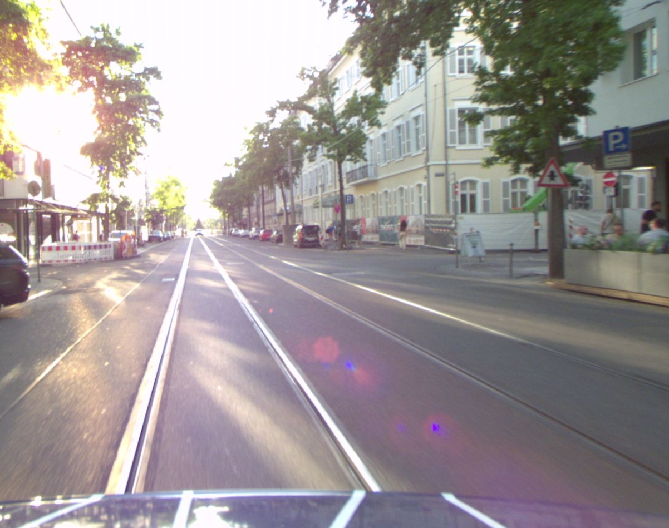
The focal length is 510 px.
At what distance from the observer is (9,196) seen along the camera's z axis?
2472 cm

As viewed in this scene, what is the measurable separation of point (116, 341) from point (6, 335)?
241 centimetres

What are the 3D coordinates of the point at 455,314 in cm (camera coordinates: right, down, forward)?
(202, 90, 1032)

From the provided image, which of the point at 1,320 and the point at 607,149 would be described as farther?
the point at 607,149

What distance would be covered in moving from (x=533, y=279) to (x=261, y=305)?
8.38m

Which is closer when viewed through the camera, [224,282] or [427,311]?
[427,311]

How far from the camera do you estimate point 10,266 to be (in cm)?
871

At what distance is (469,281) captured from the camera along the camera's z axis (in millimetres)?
16422

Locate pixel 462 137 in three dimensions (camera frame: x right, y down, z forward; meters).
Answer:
(6.73, -7.31, 31.87)

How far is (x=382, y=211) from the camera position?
3898 centimetres

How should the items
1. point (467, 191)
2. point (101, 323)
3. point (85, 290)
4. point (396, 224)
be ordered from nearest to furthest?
point (101, 323), point (85, 290), point (467, 191), point (396, 224)

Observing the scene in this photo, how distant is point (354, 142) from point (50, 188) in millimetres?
18800

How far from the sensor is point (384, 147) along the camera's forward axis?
38.4m

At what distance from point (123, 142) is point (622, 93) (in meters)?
21.7

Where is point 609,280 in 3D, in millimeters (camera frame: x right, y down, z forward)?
(5072, 273, 11934)

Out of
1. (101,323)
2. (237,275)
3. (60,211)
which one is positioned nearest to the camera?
(101,323)

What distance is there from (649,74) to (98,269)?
20.5 metres

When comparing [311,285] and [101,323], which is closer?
[101,323]

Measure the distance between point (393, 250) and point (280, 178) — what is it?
73.7 feet

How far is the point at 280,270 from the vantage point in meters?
19.8

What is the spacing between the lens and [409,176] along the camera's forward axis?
112ft

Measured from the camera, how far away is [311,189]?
60.7 meters

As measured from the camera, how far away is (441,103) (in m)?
30.9
